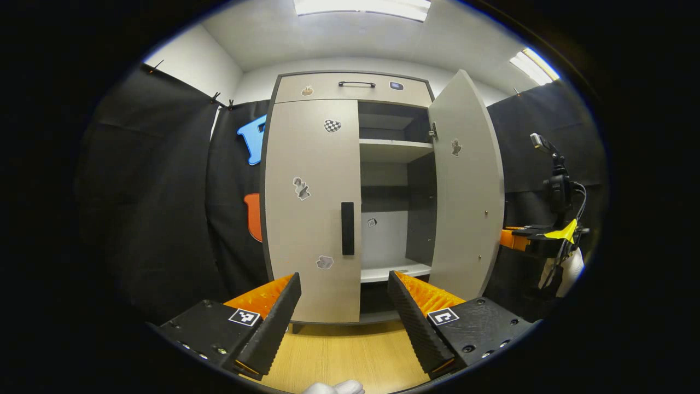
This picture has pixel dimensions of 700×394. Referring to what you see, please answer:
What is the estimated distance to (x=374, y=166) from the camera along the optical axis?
0.75m

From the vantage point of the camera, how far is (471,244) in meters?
0.30

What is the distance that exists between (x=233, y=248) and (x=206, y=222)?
22.8cm

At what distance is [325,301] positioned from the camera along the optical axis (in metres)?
0.43

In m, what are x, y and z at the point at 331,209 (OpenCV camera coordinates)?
(-0.045, 0.032, 0.429)

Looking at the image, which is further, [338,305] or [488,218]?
[338,305]

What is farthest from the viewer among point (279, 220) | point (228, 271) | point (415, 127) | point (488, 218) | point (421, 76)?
point (421, 76)

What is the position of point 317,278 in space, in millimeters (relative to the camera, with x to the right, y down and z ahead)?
(-89, 252, 430)

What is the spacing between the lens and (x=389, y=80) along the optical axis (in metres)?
0.44

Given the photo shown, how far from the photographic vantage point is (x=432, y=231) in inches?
21.06

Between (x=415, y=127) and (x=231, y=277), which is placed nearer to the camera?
(x=415, y=127)

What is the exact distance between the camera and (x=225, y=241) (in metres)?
0.78

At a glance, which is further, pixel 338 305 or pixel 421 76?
pixel 421 76

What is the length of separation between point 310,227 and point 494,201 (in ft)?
1.37

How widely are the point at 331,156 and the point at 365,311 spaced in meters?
0.62

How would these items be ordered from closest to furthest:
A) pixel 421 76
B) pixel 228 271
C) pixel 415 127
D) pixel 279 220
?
pixel 279 220
pixel 415 127
pixel 228 271
pixel 421 76

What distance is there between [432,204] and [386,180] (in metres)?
0.28

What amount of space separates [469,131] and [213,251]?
3.966ft

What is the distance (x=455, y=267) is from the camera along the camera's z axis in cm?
35.2

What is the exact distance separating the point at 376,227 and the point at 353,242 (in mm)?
381

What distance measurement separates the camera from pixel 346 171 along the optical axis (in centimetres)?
43.1

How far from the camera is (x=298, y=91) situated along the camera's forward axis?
0.42 meters

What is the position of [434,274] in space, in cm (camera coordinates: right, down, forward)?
(26.6, 27.1, 44.9)
